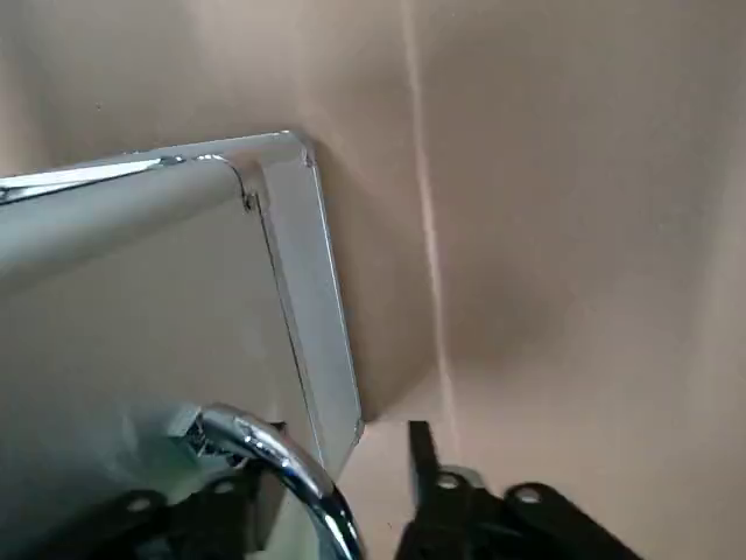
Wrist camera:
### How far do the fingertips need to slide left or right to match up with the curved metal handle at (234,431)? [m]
That's 0.034 meters left.

